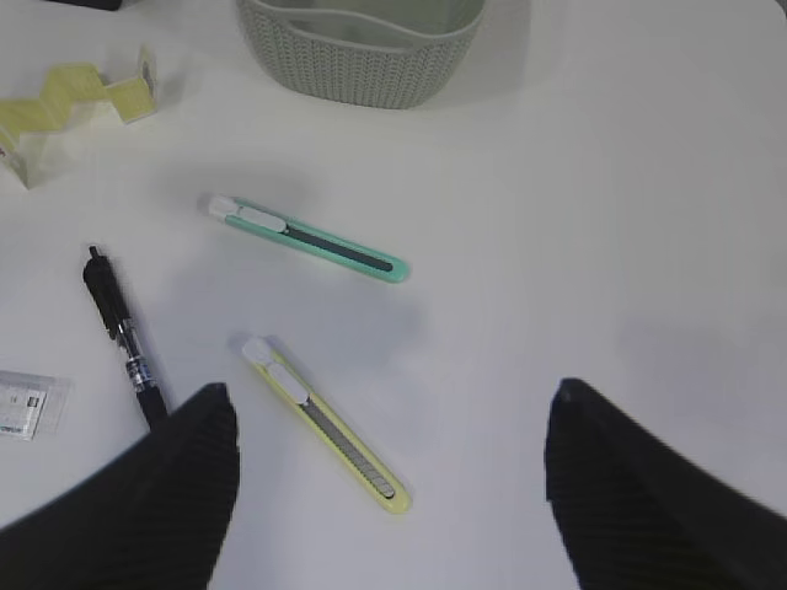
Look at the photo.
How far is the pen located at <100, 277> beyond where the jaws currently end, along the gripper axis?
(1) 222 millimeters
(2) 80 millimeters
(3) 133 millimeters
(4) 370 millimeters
1
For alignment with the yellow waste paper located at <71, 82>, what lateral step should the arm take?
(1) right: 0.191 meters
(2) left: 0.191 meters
2
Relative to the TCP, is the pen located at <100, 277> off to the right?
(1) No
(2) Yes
1
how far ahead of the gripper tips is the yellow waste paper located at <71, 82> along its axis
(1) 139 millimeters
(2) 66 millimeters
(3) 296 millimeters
3
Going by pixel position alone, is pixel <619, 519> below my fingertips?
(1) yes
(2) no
1
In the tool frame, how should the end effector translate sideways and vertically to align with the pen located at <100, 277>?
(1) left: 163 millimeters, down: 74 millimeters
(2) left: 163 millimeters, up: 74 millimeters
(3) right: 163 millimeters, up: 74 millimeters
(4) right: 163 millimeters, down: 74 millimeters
1
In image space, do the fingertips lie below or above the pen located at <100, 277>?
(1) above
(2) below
2
